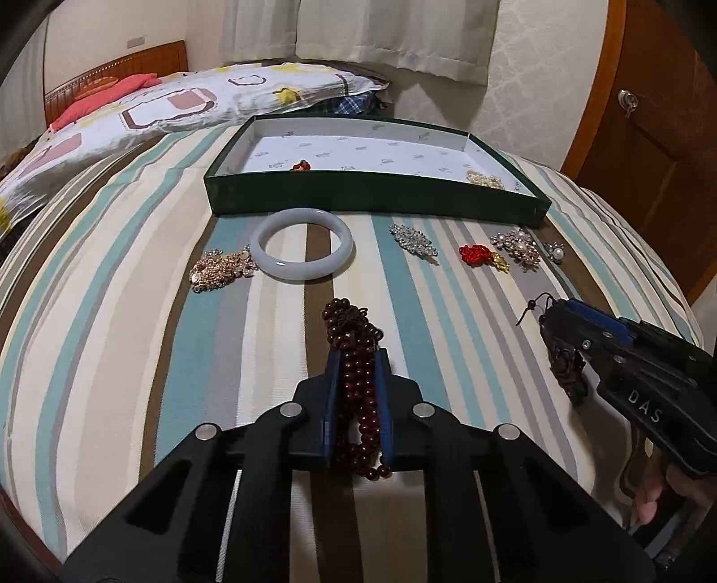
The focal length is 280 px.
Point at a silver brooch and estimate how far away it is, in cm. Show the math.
Position in the image: (412, 238)
Edge pixels: (388, 228), (437, 253)
Size in the image = √((437 − 388)² + (253 − 228)²) = 55 px
Real size ≈ 4.1 cm
Distance from the camera = focal length × real size ÷ size in the image = 280 × 4.1 ÷ 55 = 20.9 cm
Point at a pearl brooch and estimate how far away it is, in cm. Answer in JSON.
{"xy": [516, 245], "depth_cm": 20.5}
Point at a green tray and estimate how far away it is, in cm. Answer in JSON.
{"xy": [372, 197], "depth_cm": 21.2}
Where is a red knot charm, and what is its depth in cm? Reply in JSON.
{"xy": [480, 256], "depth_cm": 19.2}
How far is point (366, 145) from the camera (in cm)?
33.5
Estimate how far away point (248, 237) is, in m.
0.18
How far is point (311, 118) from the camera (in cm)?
32.7
